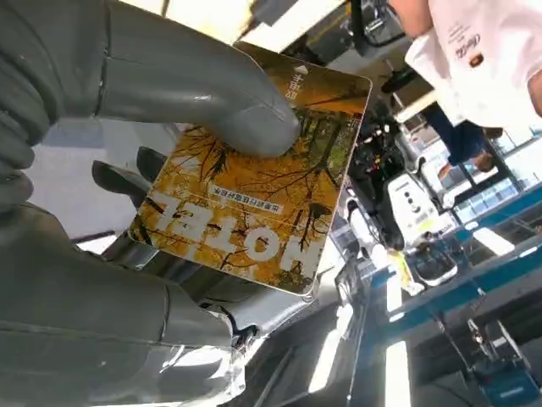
Let me know the depth of the surface at column 409, row 91. I need it in metres.
2.61 meters
What's the distance from my viewpoint to the surface at column 371, row 198 (metres)?
2.11 meters
What's the z-distance of the surface at column 420, row 254 from the camera (metres)?
2.15 meters
Estimate how far the surface at column 371, row 198 lies from the surface at column 418, row 221 in the physical scene. I need it in metres.
0.29 meters
camera to the surface at column 490, row 279 distance pls
I need it in metres.
3.98 meters
Compute the depth of the surface at column 528, row 266 in camera coordinates. I need it in metres.
3.90 meters
Say the depth of the surface at column 393, row 87. I need it in metres.
2.58 meters
